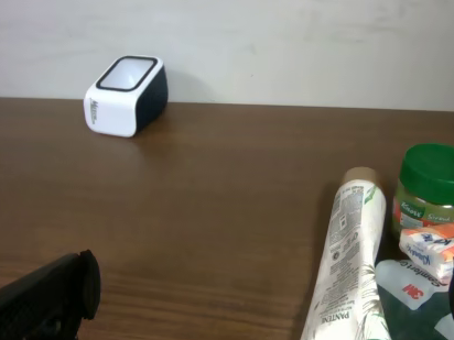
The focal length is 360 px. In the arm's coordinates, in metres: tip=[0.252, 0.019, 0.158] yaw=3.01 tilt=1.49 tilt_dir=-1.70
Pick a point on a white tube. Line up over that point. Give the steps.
White tube: pixel (345, 322)
Going straight down, the gripper lands: below the image
Error right in the image ≈ 0.045 m
Error up in the image ≈ 0.071 m
Image right, in the arm's axes = (cos(yaw), sin(yaw)) = (cos(3.01), sin(3.01)) = (-0.991, 0.131)
Image up, in the arm's axes = (-sin(yaw), cos(yaw)) = (-0.131, -0.991)
Move = error right × image right + error up × image up = 0.045 × (-0.991, 0.131) + 0.071 × (-0.131, -0.991) = (-0.054, -0.064) m
New position = tip + move = (0.252, 0.019) + (-0.054, -0.064) = (0.198, -0.045) m
Length of the move = √((-0.054)² + (-0.064)²) = 0.084 m
Already lined up (within 0.02 m)? 0.084 ≥ 0.02, so no
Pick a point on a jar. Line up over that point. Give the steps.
Jar: pixel (442, 171)
Going straight down, the gripper lands: below the image
Error right in the image ≈ 0.143 m
Error up in the image ≈ 0.183 m
Image right, in the arm's axes = (cos(yaw), sin(yaw)) = (cos(3.01), sin(3.01)) = (-0.991, 0.131)
Image up, in the arm's axes = (-sin(yaw), cos(yaw)) = (-0.131, -0.991)
Move = error right × image right + error up × image up = 0.143 × (-0.991, 0.131) + 0.183 × (-0.131, -0.991) = (-0.166, -0.163) m
New position = tip + move = (0.252, 0.019) + (-0.166, -0.163) = (0.086, -0.144) m
Length of the move = √((-0.166)² + (-0.163)²) = 0.233 m
Already lined up (within 0.02 m)? 0.233 ≥ 0.02, so no
